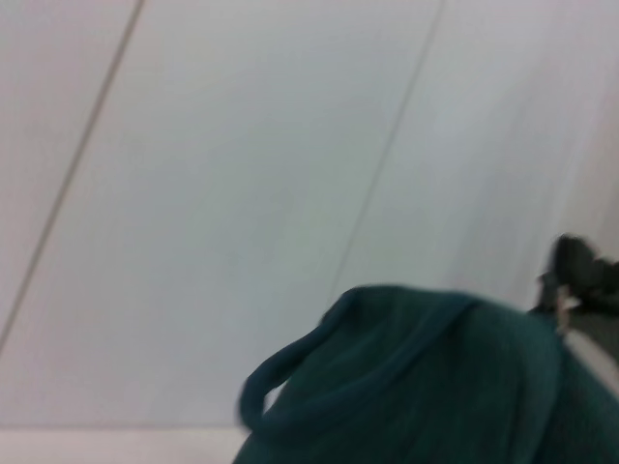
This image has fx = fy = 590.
larger camera distance the spot at (49, 224) or the spot at (274, 167) - The spot at (274, 167)
larger camera distance the spot at (332, 281) or the spot at (73, 214) - The spot at (332, 281)
larger camera distance the spot at (571, 130) or the spot at (324, 182) - The spot at (571, 130)
the spot at (592, 35) camera depth - 1095 millimeters
the spot at (73, 214) / the spot at (571, 130) distance - 990 millimeters
